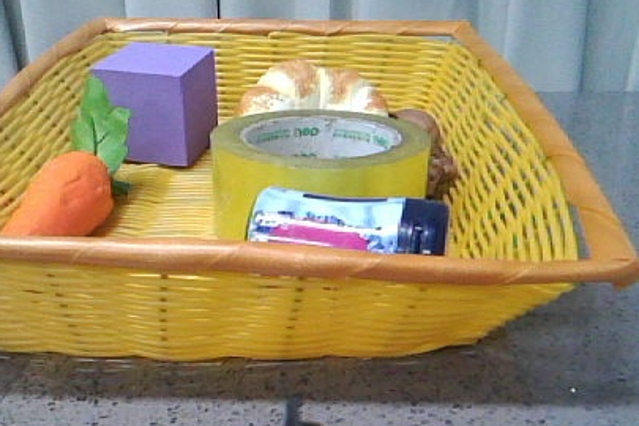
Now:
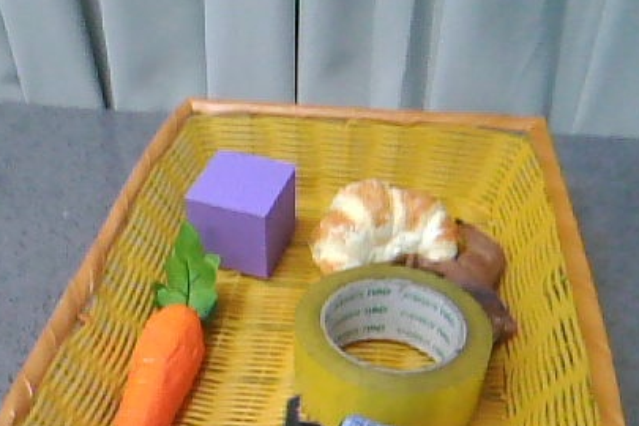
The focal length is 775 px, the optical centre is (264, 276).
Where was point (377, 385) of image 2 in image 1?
[304, 165]
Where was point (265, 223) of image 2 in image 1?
[181, 86]
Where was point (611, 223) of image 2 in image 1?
hidden
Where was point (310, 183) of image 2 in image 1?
[233, 103]
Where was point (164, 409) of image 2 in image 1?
[61, 223]
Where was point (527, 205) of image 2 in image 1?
[458, 85]
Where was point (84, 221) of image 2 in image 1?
out of view
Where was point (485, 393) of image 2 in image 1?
hidden
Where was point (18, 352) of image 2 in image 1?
out of view
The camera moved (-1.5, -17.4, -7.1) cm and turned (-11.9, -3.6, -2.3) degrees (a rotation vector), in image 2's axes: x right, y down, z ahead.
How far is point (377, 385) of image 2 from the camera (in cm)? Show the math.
Same point in image 1: (304, 165)
Lens distortion: small
Without the rotation = (304, 165) rotated by (11.9, 3.6, 2.3) degrees = (365, -5)
Shift in y = -5 - 385 = -390 px
Pixels from centre = -5 - 276 = -281 px
Depth = (focal length · move down - pixels from centre · move ahead) / shift = (775 · (-17.4) - (-281) · (-7.1)) / (-390) = (-13485 - 1995.1) / (-390) = -15480.1 / (-390) = 39.7 cm
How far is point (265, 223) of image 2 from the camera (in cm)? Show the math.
Same point in image 1: (181, 86)
Lens distortion: small
Without the rotation = (181, 86) rotated by (11.9, 3.6, 2.3) degrees = (237, -98)
Shift in y = -98 - 223 = -321 px
Pixels from centre = -98 - 276 = -374 px
Depth = (focal length · move down - pixels from centre · move ahead) / shift = (775 · (-17.4) - (-374) · (-7.1)) / (-321) = (-13485 - 2655.4) / (-321) = -16140.4 / (-321) = 50.3 cm
